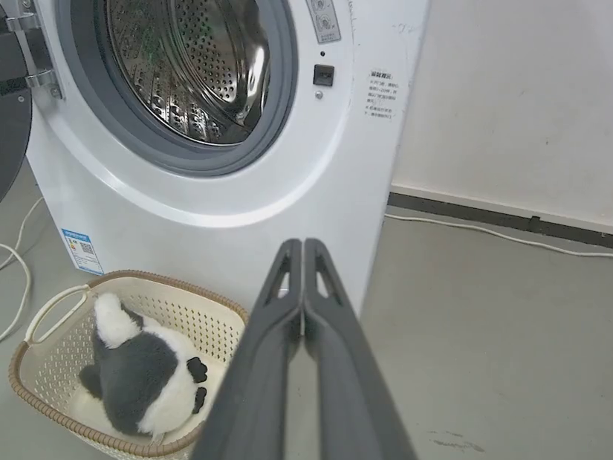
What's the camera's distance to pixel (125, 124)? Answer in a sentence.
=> From the lens, pixel (125, 124) is about 532 mm away.
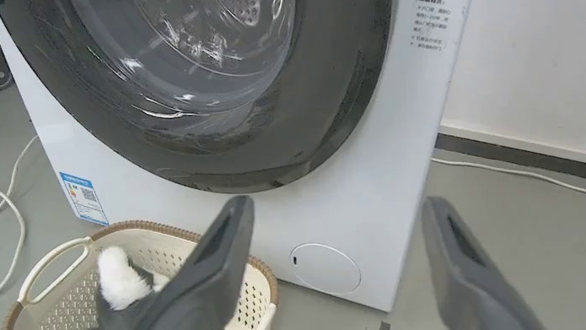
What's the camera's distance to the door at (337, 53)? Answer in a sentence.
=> From the lens, the door at (337, 53) is about 377 mm away.
